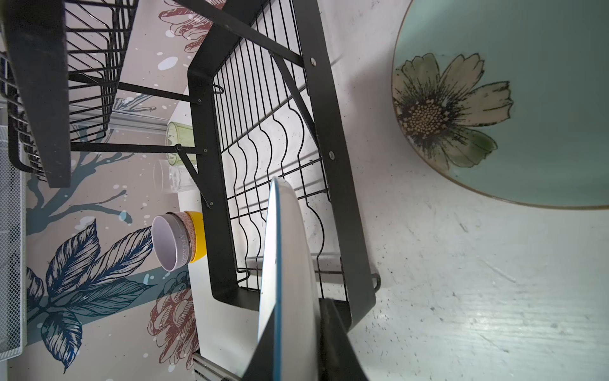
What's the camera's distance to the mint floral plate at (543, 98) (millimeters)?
147 millimeters
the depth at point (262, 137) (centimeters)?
34.5 centimeters
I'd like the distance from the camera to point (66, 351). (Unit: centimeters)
50.8 centimeters
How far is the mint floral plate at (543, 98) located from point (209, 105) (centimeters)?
46.2 centimeters
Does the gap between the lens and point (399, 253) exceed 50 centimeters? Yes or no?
No
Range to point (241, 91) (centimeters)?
37.9 centimeters
